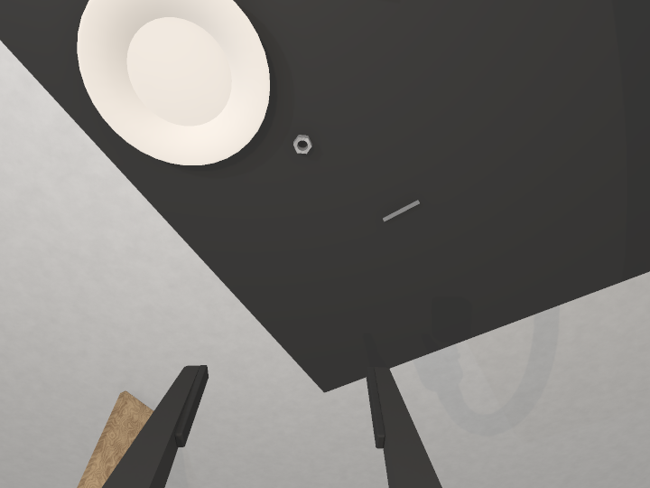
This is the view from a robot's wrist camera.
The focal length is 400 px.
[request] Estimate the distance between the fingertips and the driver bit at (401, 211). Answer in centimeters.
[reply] It measures 33.1 cm.
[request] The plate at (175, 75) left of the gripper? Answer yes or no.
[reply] yes
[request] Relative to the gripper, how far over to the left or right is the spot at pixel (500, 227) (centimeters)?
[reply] It comes to 22.0 cm to the right.
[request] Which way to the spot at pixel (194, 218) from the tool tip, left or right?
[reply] The answer is left.
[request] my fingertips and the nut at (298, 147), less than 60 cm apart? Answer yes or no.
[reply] yes
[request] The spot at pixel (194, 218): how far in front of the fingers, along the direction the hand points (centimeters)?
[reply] 31.2 cm from the fingertips.
